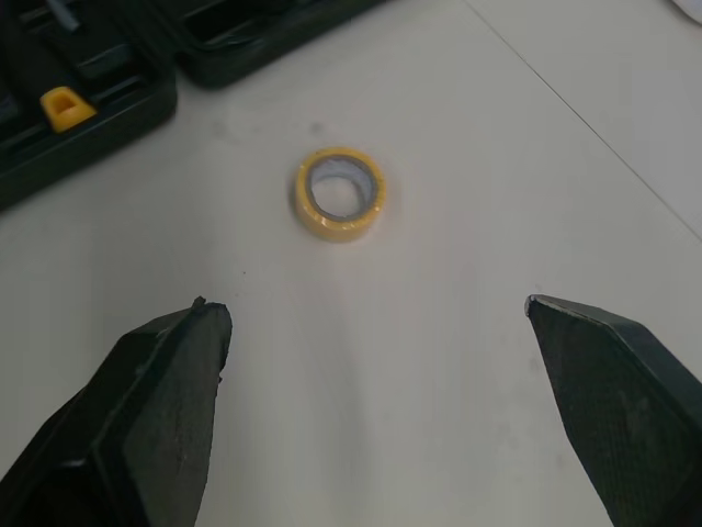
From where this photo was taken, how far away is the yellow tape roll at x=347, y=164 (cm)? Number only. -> 22.0
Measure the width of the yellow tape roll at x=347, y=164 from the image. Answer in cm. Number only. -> 4.3
